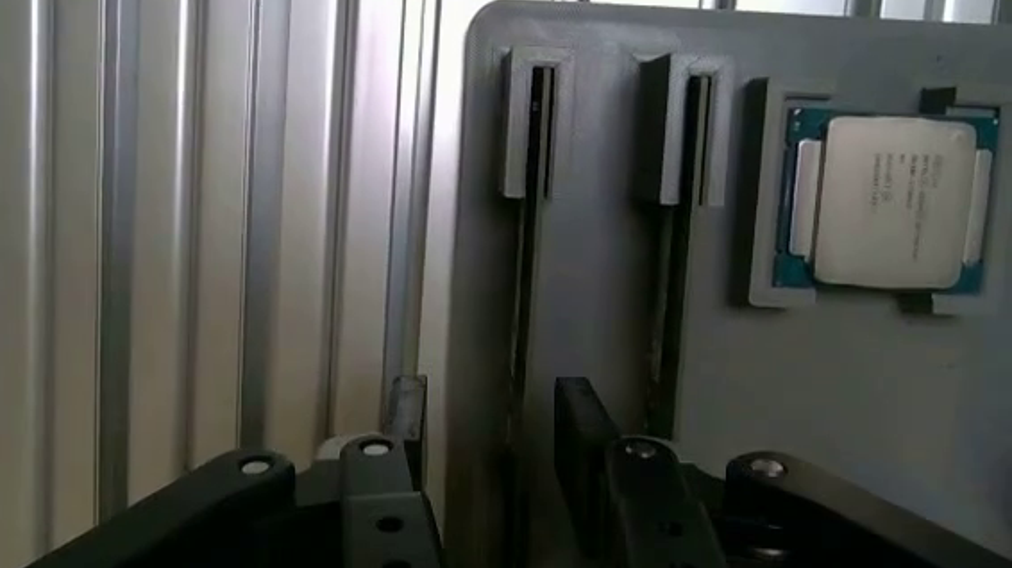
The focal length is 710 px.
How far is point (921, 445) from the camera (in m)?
0.191
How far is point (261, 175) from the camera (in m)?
0.193
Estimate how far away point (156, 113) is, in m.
0.190
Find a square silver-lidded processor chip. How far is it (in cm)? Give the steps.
Pixel: (894, 170)
Edge pixels: (886, 288), (903, 118)
Apparent size = √((903 − 886)² + (288 − 118)²) = 171 px
Real size ≈ 4.2 cm
Distance from the camera = focal length × real size ÷ apparent size = 710 × 4.2 ÷ 171 = 17.4 cm
